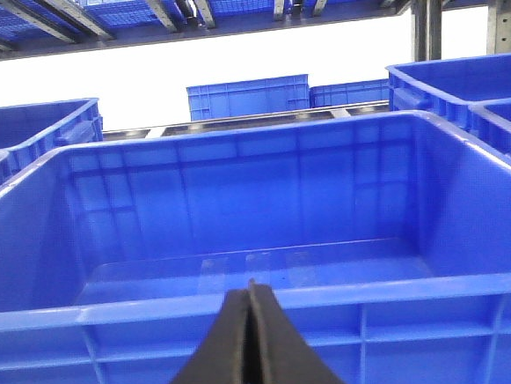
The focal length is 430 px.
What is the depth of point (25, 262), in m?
0.409
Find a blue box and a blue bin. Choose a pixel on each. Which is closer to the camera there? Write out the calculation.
Blue box: at (456, 77), depth ~ 80.1 cm
Blue bin: at (285, 92), depth ~ 156.7 cm
Comparison: 80.1 < 156.7
Closer: blue box
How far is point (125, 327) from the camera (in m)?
0.219
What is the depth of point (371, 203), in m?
0.529
